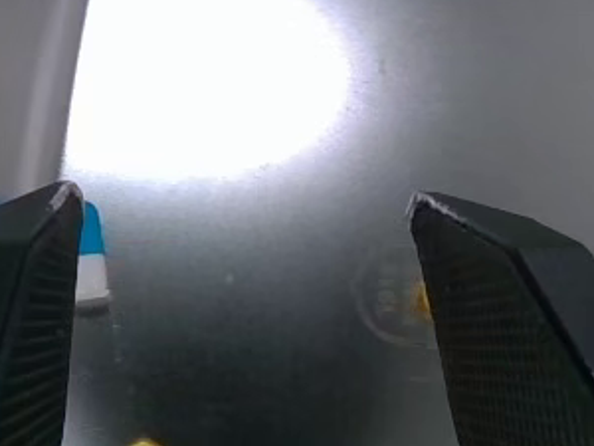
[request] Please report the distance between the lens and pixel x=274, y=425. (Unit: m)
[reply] About 0.143 metres from the camera.
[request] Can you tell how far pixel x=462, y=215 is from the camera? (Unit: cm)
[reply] It's roughly 9.0 centimetres from the lens.
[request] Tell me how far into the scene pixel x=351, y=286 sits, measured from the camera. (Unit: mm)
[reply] The depth is 151 millimetres.
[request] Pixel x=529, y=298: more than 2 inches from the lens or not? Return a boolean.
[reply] true
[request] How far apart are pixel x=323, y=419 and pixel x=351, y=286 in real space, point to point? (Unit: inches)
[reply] They're about 1.0 inches apart.
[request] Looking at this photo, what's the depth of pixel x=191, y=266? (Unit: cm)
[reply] Roughly 14.6 centimetres from the viewpoint.
